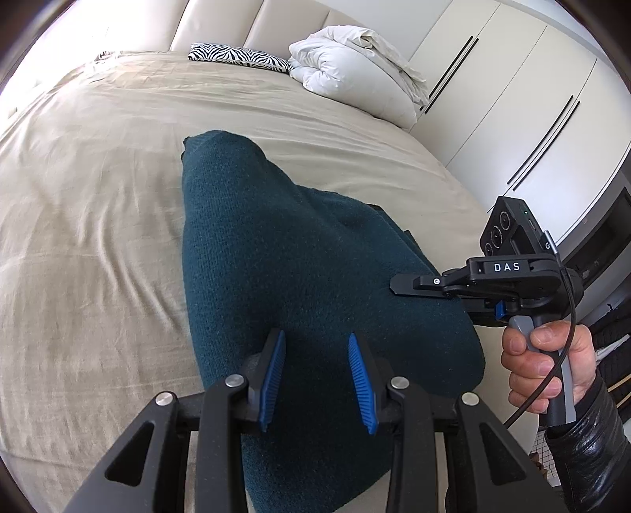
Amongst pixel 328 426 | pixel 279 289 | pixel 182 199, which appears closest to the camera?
pixel 328 426

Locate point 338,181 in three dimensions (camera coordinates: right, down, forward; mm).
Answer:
(34, -138, 344)

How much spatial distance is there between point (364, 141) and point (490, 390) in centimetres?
59.8

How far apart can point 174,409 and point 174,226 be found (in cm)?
16.0

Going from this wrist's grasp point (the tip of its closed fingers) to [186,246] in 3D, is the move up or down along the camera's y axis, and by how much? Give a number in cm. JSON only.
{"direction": "up", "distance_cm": 5.2}

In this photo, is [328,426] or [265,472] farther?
[328,426]

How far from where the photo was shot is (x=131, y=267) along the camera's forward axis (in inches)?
5.49

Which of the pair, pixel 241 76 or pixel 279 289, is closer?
pixel 279 289

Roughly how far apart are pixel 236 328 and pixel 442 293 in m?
0.144

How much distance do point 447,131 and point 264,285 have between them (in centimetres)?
202.7

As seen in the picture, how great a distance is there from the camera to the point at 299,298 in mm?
134

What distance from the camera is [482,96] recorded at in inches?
43.54

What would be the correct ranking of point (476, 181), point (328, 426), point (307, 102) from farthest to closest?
1. point (476, 181)
2. point (307, 102)
3. point (328, 426)

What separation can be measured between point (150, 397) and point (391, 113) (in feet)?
4.224

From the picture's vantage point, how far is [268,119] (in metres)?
0.411

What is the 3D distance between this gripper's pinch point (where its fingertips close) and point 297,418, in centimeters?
4.5

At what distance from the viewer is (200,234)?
13.3 centimetres

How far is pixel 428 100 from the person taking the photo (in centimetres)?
98.2

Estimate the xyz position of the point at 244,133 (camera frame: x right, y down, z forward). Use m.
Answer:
(-0.111, -0.219, 0.325)

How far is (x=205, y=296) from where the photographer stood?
11.7 centimetres

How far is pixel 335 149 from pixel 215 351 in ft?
1.416

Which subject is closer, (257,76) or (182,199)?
(182,199)

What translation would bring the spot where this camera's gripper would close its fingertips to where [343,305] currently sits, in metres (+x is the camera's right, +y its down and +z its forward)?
(0.017, -0.016, 0.013)

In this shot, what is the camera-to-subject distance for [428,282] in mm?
164

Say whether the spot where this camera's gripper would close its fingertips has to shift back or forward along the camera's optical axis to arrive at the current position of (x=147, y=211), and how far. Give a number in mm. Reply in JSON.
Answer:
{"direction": "forward", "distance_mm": 41}

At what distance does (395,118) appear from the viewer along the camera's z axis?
991mm

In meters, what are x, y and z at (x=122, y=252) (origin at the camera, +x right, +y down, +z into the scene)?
(-0.146, -0.017, 0.141)
